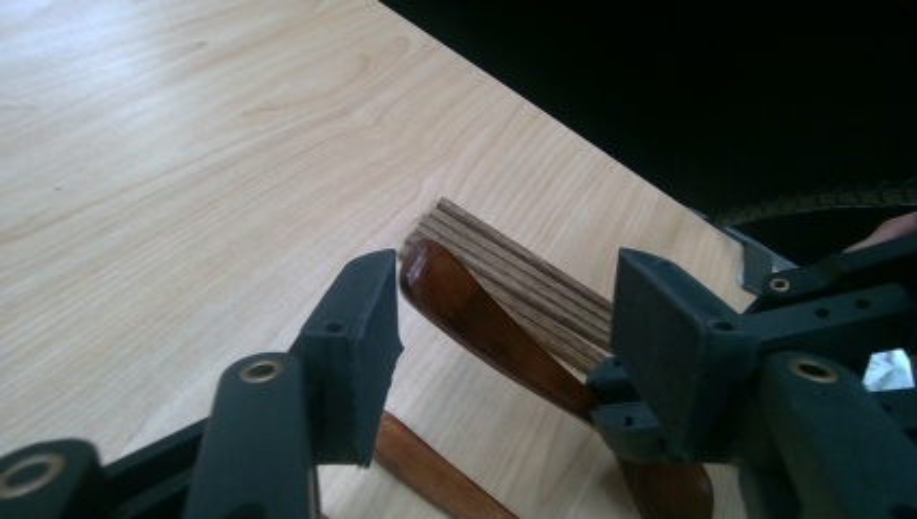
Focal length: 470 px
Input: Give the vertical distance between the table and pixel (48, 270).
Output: ~0.0 cm
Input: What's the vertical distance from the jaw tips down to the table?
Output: ~9.6 cm
